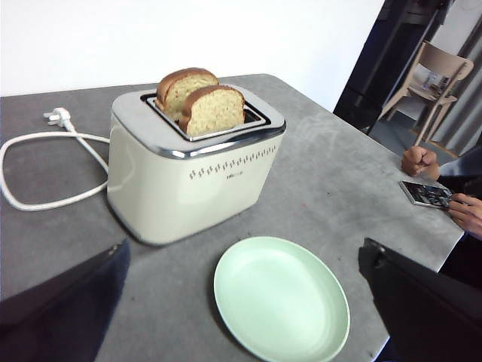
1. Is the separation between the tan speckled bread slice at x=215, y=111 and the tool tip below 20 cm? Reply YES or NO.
NO.
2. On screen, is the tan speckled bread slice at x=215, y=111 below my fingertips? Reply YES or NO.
NO.
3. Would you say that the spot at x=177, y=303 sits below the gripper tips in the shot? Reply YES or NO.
YES.
